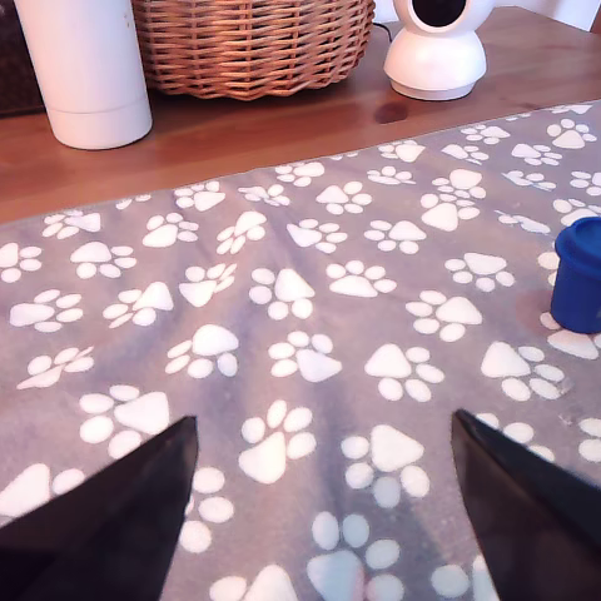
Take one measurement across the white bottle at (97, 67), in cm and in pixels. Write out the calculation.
Actual size ≈ 6.8 cm
Edge pixels: (37, 79), (140, 60)
Apparent size = √((140 − 37)² + (79 − 60)²) = 105 px
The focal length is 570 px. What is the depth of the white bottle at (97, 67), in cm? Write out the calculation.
Distance from the camera = focal length × actual size ÷ apparent size = 570 × 6.8 ÷ 105 = 36.9 cm
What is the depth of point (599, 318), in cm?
24.8
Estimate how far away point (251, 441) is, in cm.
21.3
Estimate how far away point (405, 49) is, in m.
0.454
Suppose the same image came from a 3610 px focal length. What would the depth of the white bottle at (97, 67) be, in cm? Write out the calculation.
Distance from the camera = focal length × actual size ÷ apparent size = 3610 × 6.8 ÷ 105 = 233.8 cm
